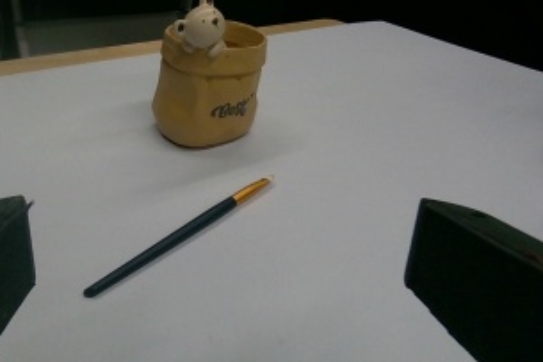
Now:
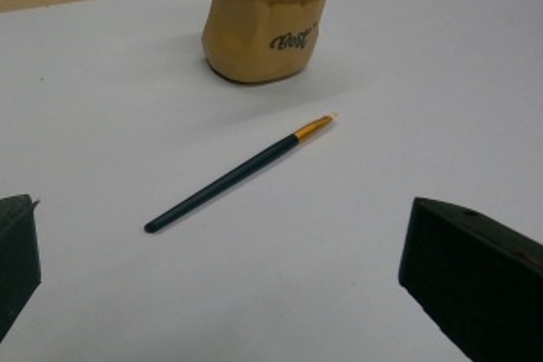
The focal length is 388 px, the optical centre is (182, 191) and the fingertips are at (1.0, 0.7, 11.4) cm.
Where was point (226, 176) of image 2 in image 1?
[168, 238]
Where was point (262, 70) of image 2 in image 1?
[206, 135]
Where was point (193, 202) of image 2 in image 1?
[134, 265]
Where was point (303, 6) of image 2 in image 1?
[239, 80]
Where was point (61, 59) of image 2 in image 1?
[20, 126]
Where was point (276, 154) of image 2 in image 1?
[217, 215]
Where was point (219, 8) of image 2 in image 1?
[165, 81]
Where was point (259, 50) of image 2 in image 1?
[201, 119]
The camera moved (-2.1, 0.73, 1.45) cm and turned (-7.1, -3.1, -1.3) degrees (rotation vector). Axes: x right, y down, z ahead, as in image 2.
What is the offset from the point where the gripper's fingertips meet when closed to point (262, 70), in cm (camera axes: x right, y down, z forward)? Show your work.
In image 1: (206, 135)
Lens distortion: small
With the camera's turn undone = (206, 135) rotated by (7.1, 3.1, 1.3) degrees = (230, 85)
Disparity in x = 230 − 262 = -32 px
Pixels from centre = 230 − 182 = 48 px
Depth = (focal length × move right − pixels from centre × move ahead) / disparity = (388 × (-2.1) − 48 × 1.45) / (-32) = (-814.8 − 69.6) / (-32) = -884.4 / (-32) = 27.6 cm
Right of the camera = (x − centre x) × depth / focal length = (262 − 182) × 27.6 / 388 = 5.7 cm
Down from the camera = (y − centre y) × depth / focal length = (70 − 191) × 27.6 / 388 = -8.6 cm
From the fingertips = (right, down, depth) − fingertips = (5.7, -8.6, 27.6) − (1.0, 0.7, 11.4) = (4.7, -9.3, 16.2) cm
Between the fingers? no
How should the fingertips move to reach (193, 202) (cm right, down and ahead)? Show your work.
In image 1: (134, 265)
Lens distortion: small
With the camera's turn undone = (134, 265) rotated by (7.1, 3.1, 1.3) degrees = (155, 215)
Disparity in x = 155 − 193 = -38 px
Pixels from centre = 155 − 182 = -27 px
Depth = (focal length × move right − pixels from centre × move ahead) / disparity = (388 × (-2.1) − (-27) × 1.45) / (-38) = (-814.8 − (-39.15)) / (-38) = -775.65 / (-38) = 20.4 cm
Right of the camera = (x − centre x) × depth / focal length = (193 − 182) × 20.4 / 388 = 0.6 cm
Down from the camera = (y − centre y) × depth / focal length = (202 − 191) × 20.4 / 388 = 0.6 cm
From the fingertips = (right, down, depth) − fingertips = (0.6, 0.6, 20.4) − (1.0, 0.7, 11.4) = (-0.4, -0.1, 9.0) cm
Between the fingers? no
